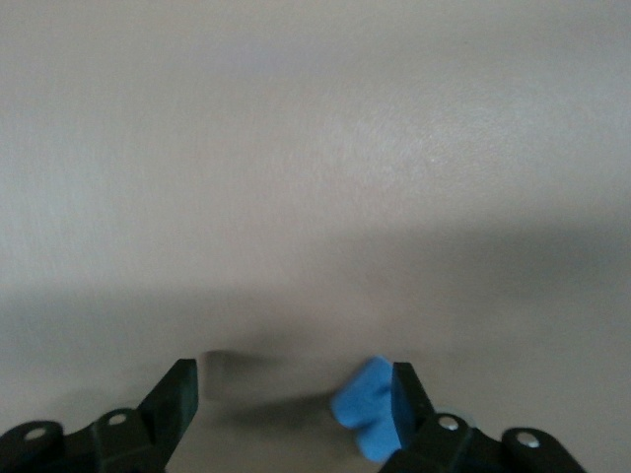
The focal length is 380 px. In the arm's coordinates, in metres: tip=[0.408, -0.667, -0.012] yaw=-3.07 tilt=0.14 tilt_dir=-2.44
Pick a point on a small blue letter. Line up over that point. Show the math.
Small blue letter: pixel (365, 408)
Where the gripper would land: (294, 385)
Gap right in the picture ≈ 0.028 m
Gap up in the picture ≈ -0.006 m
Picture right, in the arm's axes = (cos(yaw), sin(yaw)) = (cos(-3.07), sin(-3.07)) = (-0.997, -0.072)
Picture up, in the arm's axes = (-sin(yaw), cos(yaw)) = (0.072, -0.997)
Move = gap right × picture right + gap up × picture up = 0.028 × (-0.997, -0.072) + (-0.006) × (0.072, -0.997) = (-0.028, 0.004) m
Goal = tip + move = (0.408, -0.667) + (-0.028, 0.004) = (0.380, -0.663) m
Length of the move = √((-0.028)² + 0.004²) = 0.028 m
Lined up before moving (within 0.02 m)? 0.028 ≥ 0.02, so no
